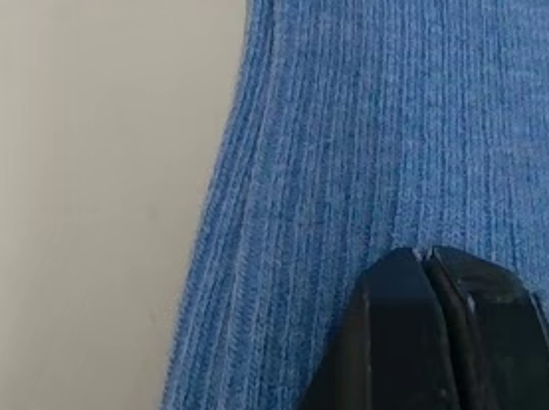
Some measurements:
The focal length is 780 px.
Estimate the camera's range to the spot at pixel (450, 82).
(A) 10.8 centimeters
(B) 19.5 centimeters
A

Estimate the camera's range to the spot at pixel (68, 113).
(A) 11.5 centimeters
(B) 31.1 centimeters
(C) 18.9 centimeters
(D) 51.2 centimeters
A

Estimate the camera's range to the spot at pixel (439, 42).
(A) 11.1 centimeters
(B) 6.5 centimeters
A

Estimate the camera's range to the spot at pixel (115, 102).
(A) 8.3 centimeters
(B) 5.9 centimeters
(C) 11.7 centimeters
C

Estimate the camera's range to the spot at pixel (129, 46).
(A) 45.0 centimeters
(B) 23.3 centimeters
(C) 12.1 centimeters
C

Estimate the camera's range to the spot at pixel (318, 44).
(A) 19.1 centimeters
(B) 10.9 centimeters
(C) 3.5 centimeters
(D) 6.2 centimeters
B

